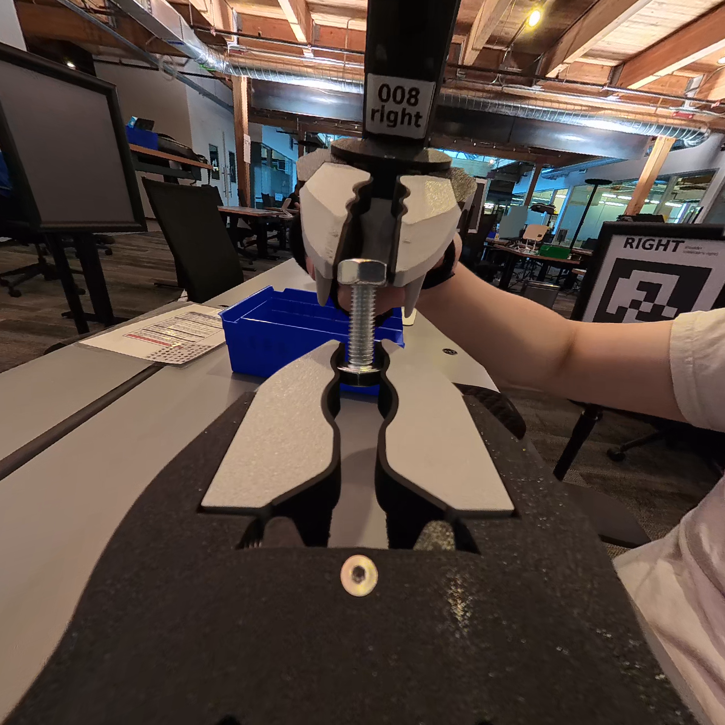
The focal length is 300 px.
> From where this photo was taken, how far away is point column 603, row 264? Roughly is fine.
68 centimeters
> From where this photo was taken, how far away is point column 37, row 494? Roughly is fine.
27 centimeters
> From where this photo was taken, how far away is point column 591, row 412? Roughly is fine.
68 centimeters
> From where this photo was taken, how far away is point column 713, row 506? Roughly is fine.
28 centimeters
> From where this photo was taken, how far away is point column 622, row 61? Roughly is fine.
427 centimeters
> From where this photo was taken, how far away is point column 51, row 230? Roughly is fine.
65 centimeters
